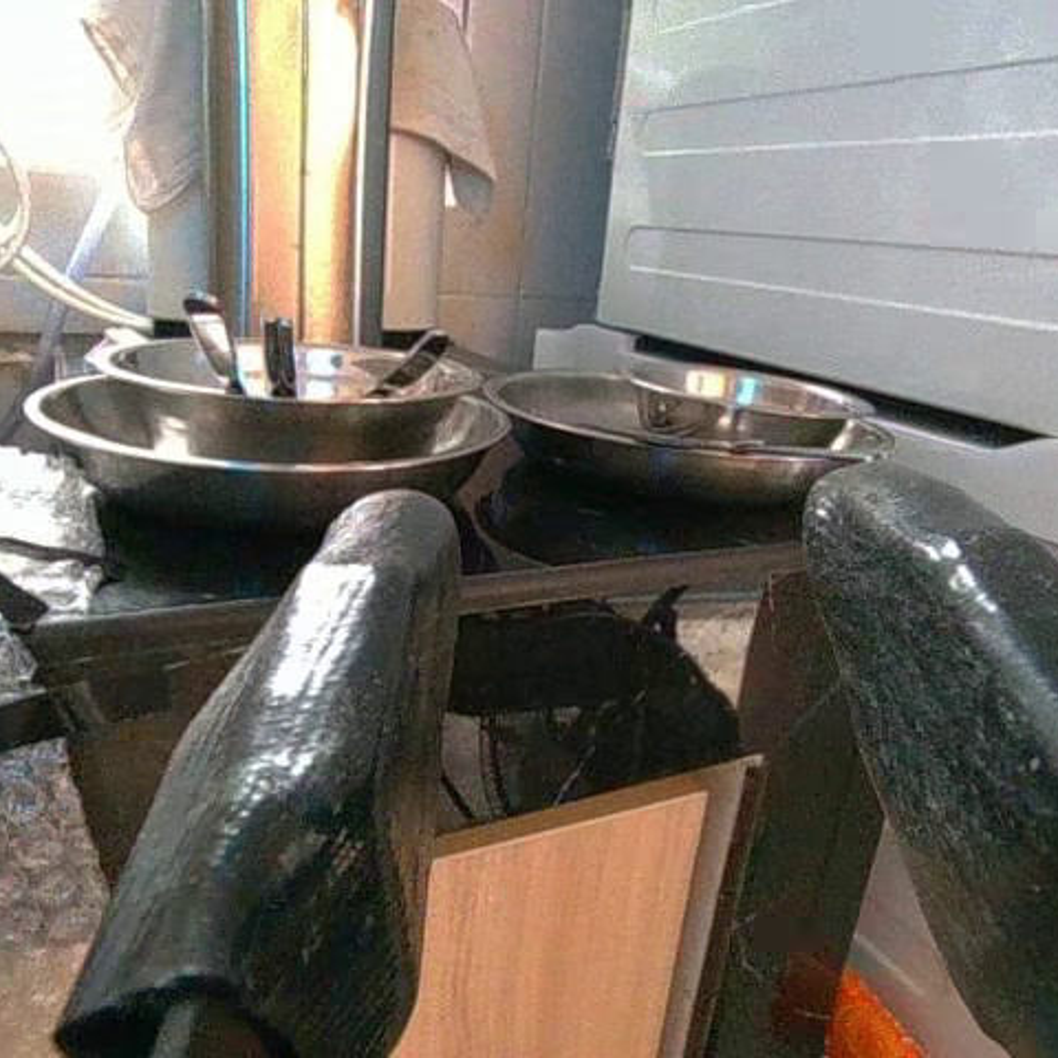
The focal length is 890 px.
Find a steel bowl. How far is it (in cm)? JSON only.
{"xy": [245, 479], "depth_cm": 28.1}
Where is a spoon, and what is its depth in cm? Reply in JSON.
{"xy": [214, 342], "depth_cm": 31.9}
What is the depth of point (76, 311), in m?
0.644
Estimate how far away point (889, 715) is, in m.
0.079
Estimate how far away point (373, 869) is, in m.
0.059
